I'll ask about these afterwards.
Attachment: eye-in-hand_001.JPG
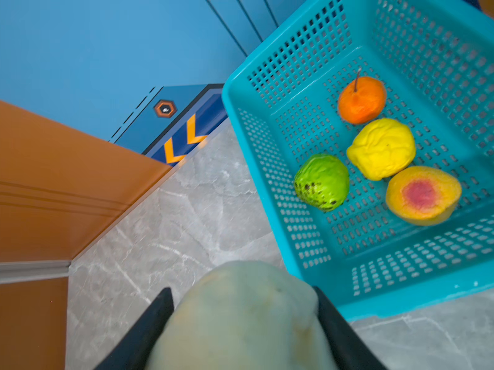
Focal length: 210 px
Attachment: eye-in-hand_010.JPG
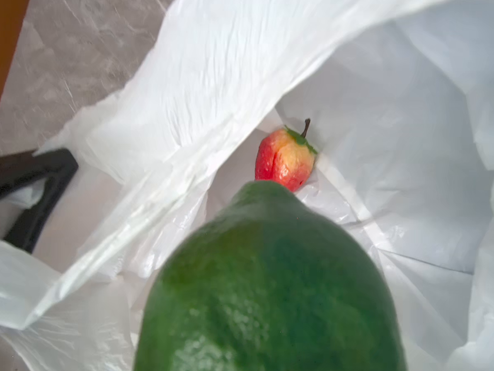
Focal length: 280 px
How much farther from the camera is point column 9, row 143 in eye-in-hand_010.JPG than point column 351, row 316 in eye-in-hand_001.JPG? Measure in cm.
32.3 cm
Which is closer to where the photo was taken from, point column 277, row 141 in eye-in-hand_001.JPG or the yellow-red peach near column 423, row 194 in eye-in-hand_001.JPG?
the yellow-red peach near column 423, row 194 in eye-in-hand_001.JPG
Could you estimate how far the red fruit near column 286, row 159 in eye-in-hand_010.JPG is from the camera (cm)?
26.6 cm
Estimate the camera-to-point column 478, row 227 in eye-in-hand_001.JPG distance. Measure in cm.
21.6 cm
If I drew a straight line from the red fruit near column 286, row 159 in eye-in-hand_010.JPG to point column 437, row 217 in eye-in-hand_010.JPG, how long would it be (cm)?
14.5 cm
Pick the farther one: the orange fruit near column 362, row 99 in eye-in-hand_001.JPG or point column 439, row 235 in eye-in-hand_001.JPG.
the orange fruit near column 362, row 99 in eye-in-hand_001.JPG
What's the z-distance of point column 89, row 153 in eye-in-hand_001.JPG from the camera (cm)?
45.4 cm
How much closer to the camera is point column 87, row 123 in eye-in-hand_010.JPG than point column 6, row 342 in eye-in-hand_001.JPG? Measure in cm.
41.5 cm
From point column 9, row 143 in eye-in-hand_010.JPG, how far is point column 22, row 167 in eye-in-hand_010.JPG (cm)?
47.4 cm
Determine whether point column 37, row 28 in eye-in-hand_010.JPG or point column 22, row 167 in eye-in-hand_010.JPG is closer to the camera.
point column 22, row 167 in eye-in-hand_010.JPG
